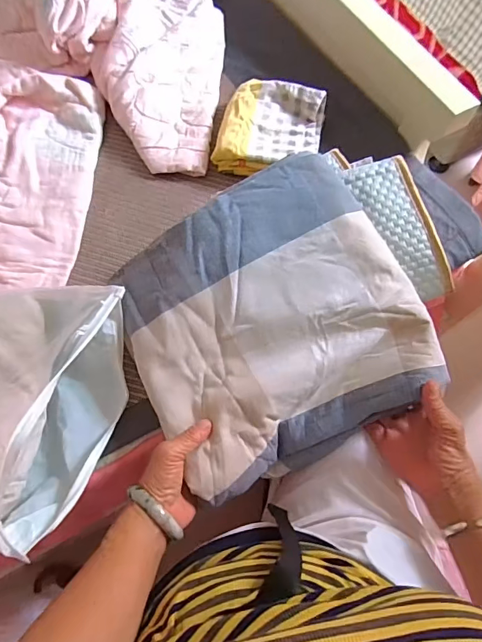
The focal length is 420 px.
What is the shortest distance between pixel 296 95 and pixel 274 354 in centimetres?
40.4

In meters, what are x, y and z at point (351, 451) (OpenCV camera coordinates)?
(0.131, 0.154, 0.499)

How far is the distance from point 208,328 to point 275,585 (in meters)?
0.262

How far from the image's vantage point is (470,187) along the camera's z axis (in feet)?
4.206

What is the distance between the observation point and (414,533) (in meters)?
0.461

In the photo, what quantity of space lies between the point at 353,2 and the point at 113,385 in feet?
2.106

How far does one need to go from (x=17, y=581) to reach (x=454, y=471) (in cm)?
61.2

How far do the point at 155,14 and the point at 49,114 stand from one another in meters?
0.232

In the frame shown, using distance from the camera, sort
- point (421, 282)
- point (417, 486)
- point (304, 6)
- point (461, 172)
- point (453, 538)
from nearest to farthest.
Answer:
point (453, 538) < point (417, 486) < point (421, 282) < point (304, 6) < point (461, 172)

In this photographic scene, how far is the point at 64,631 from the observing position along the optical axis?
0.302 m

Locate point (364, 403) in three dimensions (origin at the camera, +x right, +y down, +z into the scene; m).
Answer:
(0.139, 0.093, 0.474)

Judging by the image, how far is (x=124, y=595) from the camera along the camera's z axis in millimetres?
347

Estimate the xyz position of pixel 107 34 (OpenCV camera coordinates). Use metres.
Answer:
(-0.212, -0.455, 0.671)

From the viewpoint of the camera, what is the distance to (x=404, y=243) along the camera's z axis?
51.5 centimetres

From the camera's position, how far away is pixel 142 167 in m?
0.637

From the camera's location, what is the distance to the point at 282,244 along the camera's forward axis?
19.01 inches

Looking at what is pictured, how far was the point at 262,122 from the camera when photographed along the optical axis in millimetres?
625

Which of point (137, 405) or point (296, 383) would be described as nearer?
point (296, 383)

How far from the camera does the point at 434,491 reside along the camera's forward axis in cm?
44.3

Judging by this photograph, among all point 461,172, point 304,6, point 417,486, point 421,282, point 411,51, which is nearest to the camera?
point 417,486

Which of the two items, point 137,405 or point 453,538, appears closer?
point 453,538

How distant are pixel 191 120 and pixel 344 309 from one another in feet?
1.301

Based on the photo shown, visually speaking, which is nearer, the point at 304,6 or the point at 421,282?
the point at 421,282
